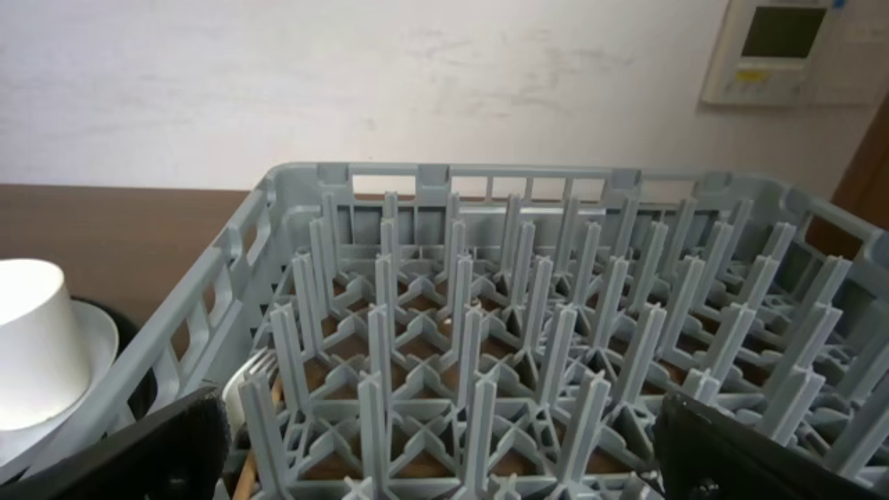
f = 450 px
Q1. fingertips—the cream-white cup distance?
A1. 26.8 cm.

